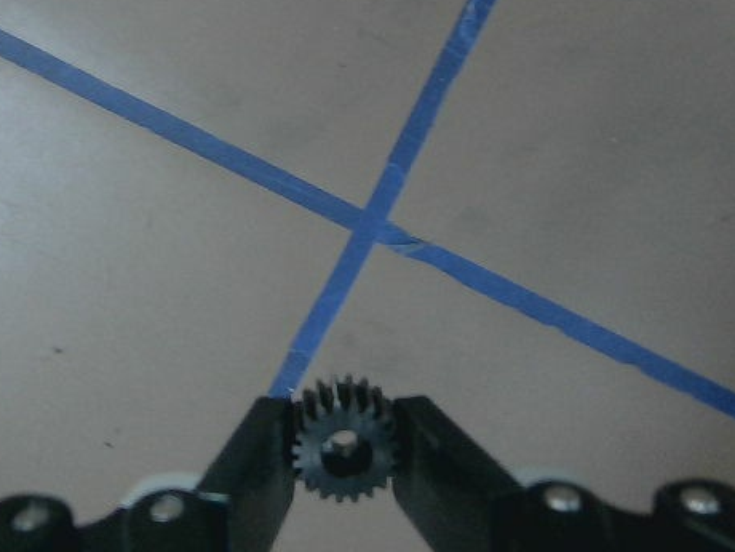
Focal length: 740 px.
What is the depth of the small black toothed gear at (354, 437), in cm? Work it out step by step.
Real span ≈ 1.8 cm
Opposite edges: (295, 441), (393, 436)
Span in pixels = √((393 − 295)² + (441 − 436)²) = 98 px
Depth = focal length × real span / span in pixels = 740 × 1.8 / 98 = 13.6 cm
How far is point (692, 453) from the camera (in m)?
0.310
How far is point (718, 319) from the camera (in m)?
0.301
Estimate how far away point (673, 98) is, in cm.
29.0
